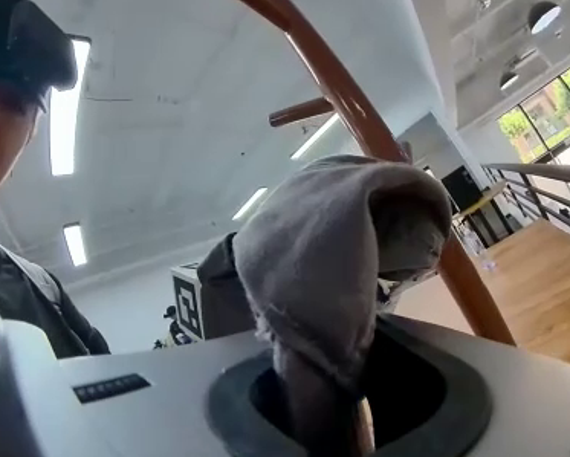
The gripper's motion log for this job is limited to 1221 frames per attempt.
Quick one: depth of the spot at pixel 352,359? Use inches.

2.8 in

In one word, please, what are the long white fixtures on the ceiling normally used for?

Lighting

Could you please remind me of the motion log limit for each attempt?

The motion log is limited to 1221 frames per attempt.

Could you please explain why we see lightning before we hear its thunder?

Light travels much faster than sound, so the flash reaches us first.

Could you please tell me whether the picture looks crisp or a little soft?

The picture looks a little soft, with fine detail smeared in places.

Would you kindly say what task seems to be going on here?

Handling a grey cloth item at a rack

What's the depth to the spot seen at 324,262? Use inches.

3.1 in

